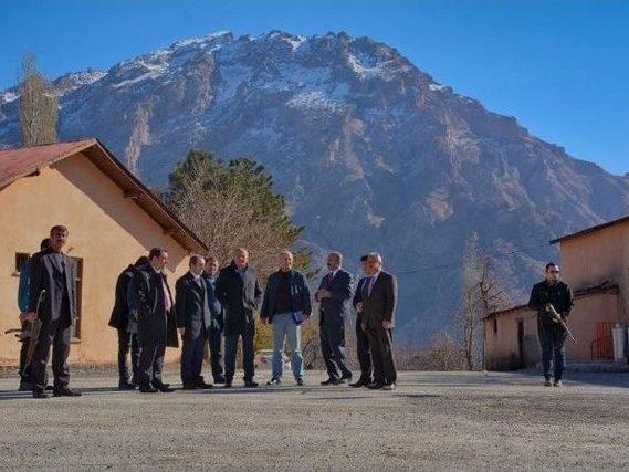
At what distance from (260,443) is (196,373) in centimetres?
581

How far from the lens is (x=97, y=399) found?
10.1m

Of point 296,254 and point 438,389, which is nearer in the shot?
point 438,389

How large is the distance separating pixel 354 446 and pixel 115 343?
60.0ft

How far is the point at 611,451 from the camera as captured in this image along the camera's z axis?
655 centimetres

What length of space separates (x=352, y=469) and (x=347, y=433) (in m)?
1.59

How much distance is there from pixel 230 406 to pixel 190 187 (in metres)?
33.2

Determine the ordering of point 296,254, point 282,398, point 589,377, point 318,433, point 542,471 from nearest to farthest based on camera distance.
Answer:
point 542,471 → point 318,433 → point 282,398 → point 589,377 → point 296,254

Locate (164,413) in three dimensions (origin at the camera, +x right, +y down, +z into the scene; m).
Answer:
(-1.42, 1.68, 8.59)

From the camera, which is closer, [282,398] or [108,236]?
[282,398]

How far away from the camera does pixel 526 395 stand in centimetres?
1156

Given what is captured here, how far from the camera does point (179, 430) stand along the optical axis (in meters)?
7.39

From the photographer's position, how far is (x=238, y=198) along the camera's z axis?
42578mm

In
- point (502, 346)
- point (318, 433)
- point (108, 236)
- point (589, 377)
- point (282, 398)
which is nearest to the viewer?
point (318, 433)

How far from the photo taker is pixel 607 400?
10876mm

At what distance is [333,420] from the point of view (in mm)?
8202

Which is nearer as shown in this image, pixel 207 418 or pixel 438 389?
pixel 207 418

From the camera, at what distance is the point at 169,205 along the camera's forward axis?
4381 centimetres

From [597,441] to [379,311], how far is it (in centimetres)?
492

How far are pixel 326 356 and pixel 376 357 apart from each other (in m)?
1.47

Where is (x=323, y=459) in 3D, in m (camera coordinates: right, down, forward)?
(0.06, 1.49, 6.08)

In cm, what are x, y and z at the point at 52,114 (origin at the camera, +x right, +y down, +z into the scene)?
(-1312, -609, 4571)

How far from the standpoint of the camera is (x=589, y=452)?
6472mm
